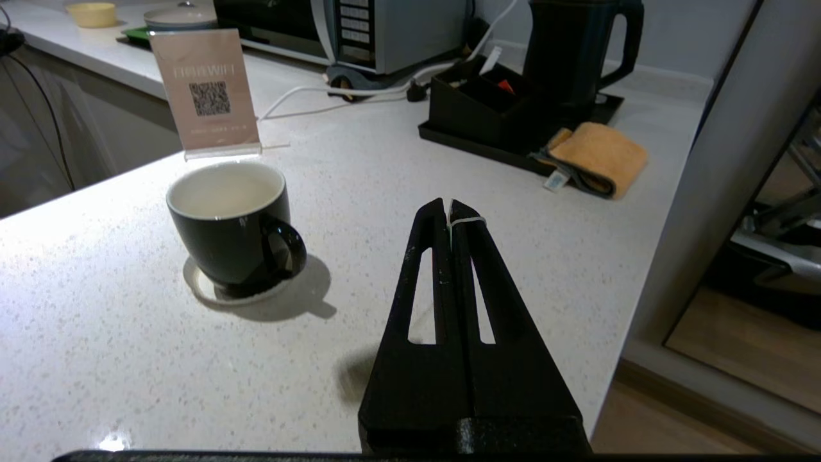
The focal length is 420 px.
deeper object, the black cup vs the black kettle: The black kettle
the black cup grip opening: 84 mm
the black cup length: 118 mm
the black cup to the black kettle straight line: 587 mm
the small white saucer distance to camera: 372 mm
